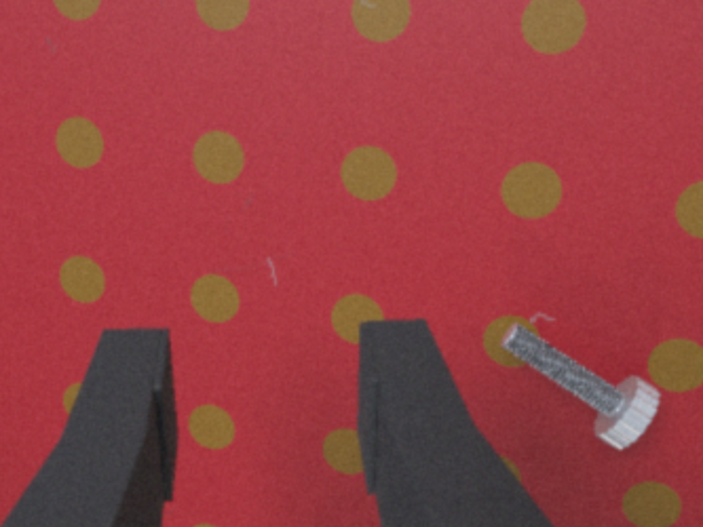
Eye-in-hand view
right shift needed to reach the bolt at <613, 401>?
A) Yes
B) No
A)
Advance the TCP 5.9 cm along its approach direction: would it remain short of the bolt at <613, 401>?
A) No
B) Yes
A)
